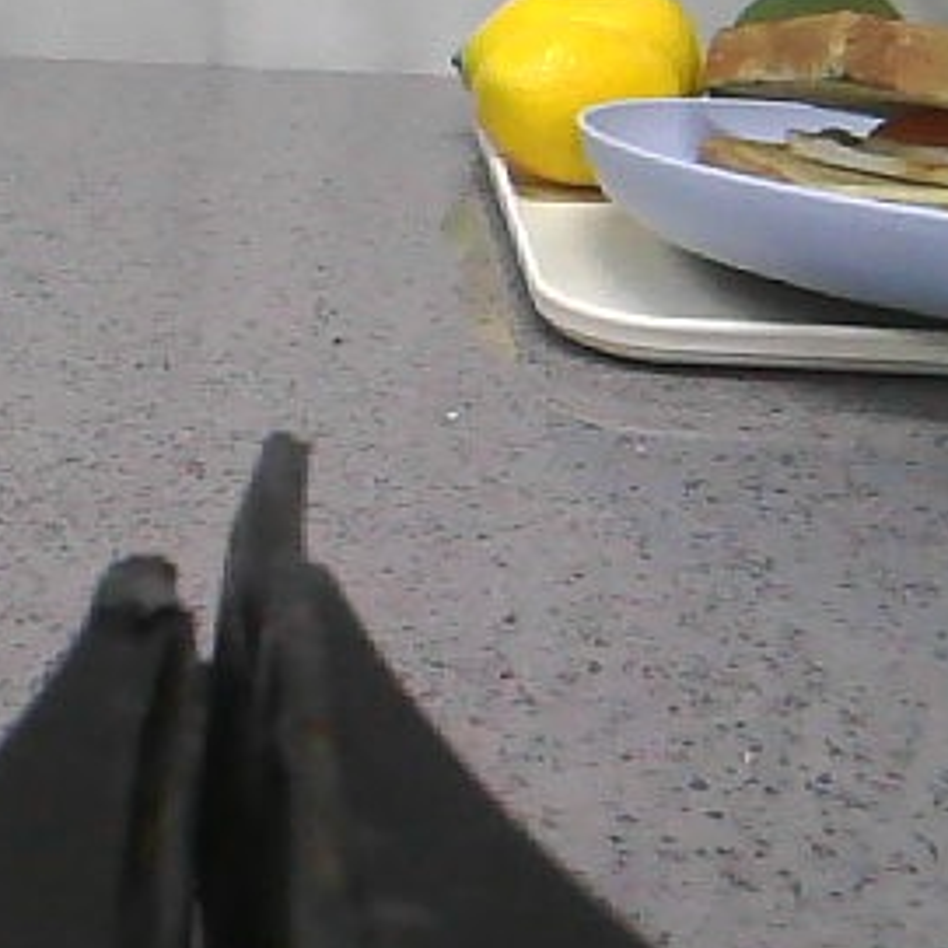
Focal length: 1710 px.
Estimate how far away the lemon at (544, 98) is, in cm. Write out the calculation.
True size ≈ 5.8 cm
Endpoints: (495, 146), (616, 29)
Size in the image = sqrt((616 - 495)^2 + (146 - 29)^2) = 168 px
Depth = focal length * true size / size in the image = 1710 * 5.8 / 168 = 59.0 cm
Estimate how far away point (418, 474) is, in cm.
38.5
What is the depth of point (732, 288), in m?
0.506
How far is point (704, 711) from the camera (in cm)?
29.7
